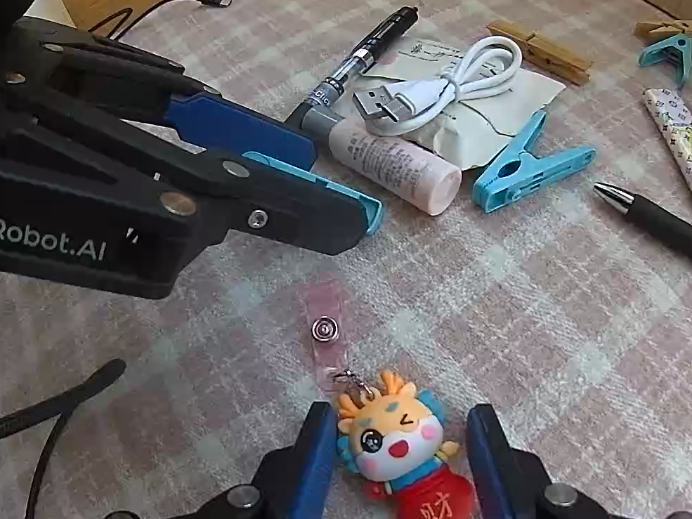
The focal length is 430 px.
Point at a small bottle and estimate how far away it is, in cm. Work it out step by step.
Position in the image: (397, 164)
Edges: (368, 177), (390, 137)
Size in pixels = √((390 − 368)² + (177 − 137)²) = 46 px
Actual size ≈ 1.7 cm
Depth = focal length × actual size / size in pixels = 430 × 1.7 / 46 = 15.9 cm
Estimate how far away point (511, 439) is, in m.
0.124
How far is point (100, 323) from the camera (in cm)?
15.4
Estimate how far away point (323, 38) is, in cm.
21.6
